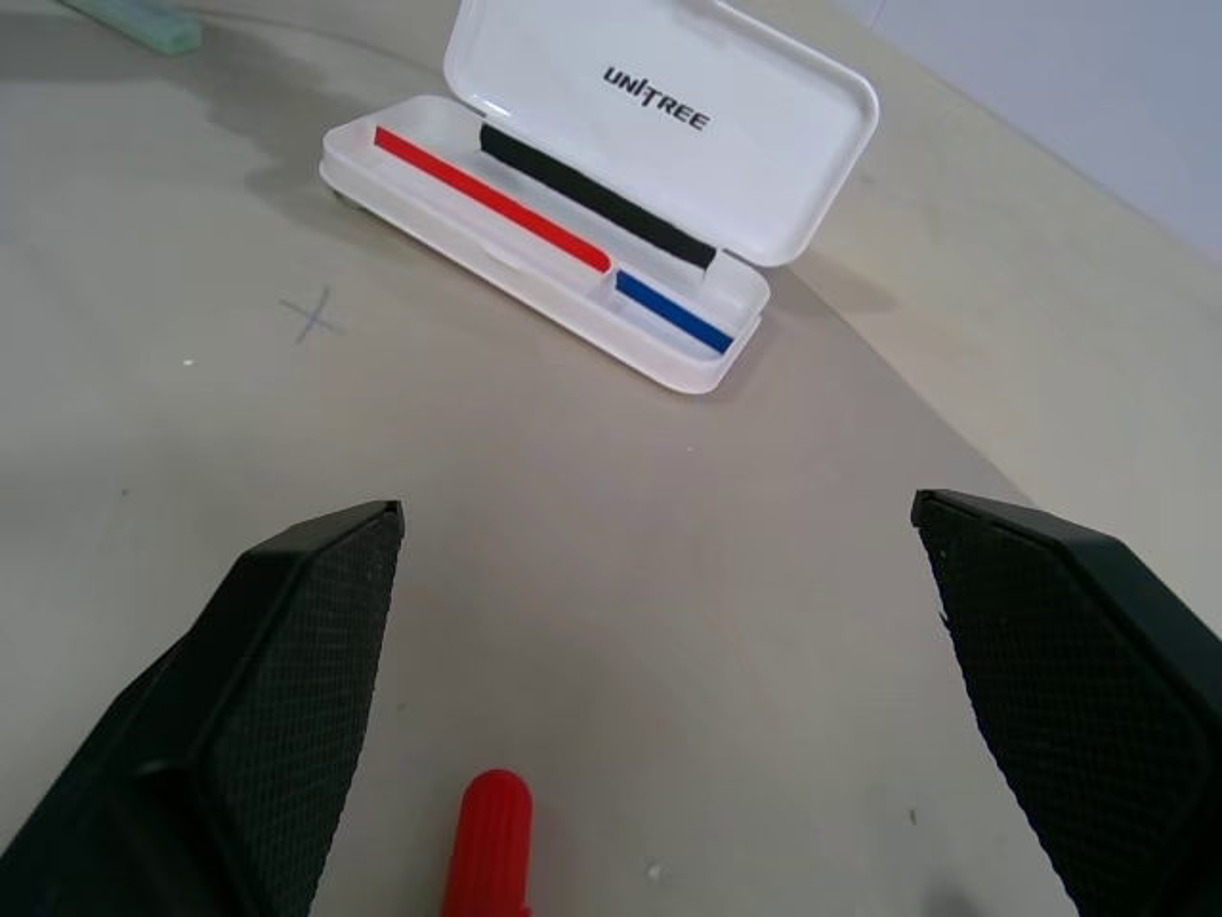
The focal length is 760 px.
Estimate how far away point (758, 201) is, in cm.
30.4
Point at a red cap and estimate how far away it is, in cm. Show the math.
Location: (491, 845)
Endpoints: (453, 842), (529, 843)
Size in pixels = √((529 - 453)² + (843 - 842)²) = 76 px
Actual size ≈ 1.6 cm
Distance from the camera = focal length × actual size / size in pixels = 760 × 1.6 / 76 = 16.0 cm
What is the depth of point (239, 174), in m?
0.302
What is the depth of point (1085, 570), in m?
0.069
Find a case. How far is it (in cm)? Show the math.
Location: (594, 172)
Endpoints: (447, 45), (799, 253)
Size in pixels = √((799 - 447)² + (253 - 45)²) = 409 px
Actual size ≈ 17.4 cm
Distance from the camera = focal length × actual size / size in pixels = 760 × 17.4 / 409 = 32.3 cm
